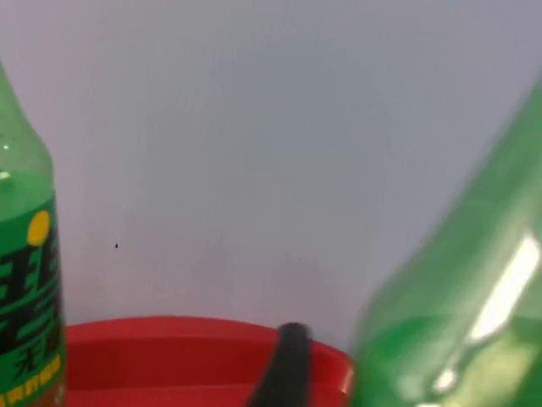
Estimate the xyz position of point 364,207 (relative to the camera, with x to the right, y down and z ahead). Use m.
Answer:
(0.055, -0.006, 0.299)

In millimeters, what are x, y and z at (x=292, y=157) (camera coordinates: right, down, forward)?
(13, -34, 289)

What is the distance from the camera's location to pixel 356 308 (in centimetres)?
32.5

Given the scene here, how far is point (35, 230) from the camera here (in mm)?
139

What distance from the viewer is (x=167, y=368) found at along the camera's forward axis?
0.305m

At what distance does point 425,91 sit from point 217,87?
11.0 cm

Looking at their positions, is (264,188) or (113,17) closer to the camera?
(113,17)

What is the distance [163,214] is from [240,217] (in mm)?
46

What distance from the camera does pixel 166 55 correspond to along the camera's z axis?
0.272 metres

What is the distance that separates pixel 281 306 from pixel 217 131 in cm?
11.7

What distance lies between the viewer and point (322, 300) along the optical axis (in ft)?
1.060

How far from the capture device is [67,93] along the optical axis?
11.04 inches

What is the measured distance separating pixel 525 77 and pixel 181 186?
19.3 centimetres

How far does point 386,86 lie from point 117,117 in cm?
14.6

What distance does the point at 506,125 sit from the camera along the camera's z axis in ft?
0.916

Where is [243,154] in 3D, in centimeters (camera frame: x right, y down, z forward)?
(-1.5, -3.6, 29.0)

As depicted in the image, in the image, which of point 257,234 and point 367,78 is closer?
point 367,78

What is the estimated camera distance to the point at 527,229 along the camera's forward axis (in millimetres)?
272

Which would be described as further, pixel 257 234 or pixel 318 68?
pixel 257 234

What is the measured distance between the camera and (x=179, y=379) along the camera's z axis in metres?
0.307

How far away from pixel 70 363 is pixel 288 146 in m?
0.175
